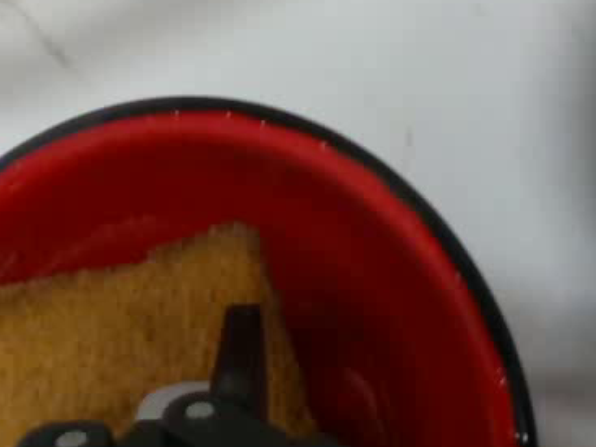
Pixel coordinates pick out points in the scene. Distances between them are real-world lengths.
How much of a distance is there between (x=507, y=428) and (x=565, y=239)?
0.245ft

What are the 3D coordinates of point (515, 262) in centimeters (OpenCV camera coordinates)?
(5.7, 1.0, 25.8)

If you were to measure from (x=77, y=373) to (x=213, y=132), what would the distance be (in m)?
0.062

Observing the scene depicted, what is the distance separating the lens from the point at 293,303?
24.7cm

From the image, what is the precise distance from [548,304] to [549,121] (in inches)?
1.91

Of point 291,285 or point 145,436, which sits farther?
point 291,285

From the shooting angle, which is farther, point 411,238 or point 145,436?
point 411,238

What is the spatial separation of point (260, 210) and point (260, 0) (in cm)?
8.6

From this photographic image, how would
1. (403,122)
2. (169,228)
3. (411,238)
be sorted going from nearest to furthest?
(411,238), (169,228), (403,122)

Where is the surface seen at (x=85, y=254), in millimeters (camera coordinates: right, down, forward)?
(-51, 7, 237)

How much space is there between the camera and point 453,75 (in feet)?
0.883

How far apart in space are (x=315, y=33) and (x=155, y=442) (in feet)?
0.565

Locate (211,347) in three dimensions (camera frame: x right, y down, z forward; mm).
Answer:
(-20, 28, 224)

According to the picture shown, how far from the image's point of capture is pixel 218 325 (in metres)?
0.225

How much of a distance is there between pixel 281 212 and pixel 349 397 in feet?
0.173

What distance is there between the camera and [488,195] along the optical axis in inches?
10.31

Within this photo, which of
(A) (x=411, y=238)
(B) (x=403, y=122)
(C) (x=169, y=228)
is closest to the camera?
(A) (x=411, y=238)

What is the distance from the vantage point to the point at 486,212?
0.262m

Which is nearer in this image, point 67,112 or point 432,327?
point 432,327

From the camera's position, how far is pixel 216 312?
226 mm

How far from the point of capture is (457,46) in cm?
27.0

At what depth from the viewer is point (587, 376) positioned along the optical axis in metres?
0.249

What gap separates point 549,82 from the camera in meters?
0.261
